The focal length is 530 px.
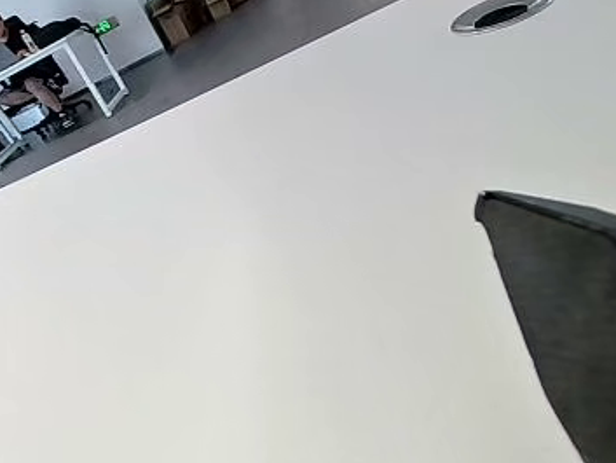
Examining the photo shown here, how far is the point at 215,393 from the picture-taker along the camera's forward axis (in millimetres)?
190

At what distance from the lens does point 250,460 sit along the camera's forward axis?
162 millimetres

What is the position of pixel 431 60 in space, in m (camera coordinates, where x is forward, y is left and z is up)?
(0.355, -0.082, 0.115)

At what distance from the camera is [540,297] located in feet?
0.274

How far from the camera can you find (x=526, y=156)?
22.2 centimetres

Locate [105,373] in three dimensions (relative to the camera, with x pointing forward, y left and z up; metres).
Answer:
(0.227, 0.088, -0.061)

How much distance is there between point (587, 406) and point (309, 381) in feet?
0.362

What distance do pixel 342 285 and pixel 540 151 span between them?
0.097 m

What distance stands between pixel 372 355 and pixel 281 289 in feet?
0.194

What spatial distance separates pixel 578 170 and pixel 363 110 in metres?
0.162

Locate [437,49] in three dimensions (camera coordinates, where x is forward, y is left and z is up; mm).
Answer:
(366, -88, 125)

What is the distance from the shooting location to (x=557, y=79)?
0.260 meters

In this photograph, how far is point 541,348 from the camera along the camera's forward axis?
0.278 feet

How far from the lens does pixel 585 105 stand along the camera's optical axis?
23.2 centimetres

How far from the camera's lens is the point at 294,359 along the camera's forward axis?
18.7 centimetres

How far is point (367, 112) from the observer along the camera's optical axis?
1.097 ft

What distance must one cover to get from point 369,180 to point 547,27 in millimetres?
154

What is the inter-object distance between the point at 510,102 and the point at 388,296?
0.131 m
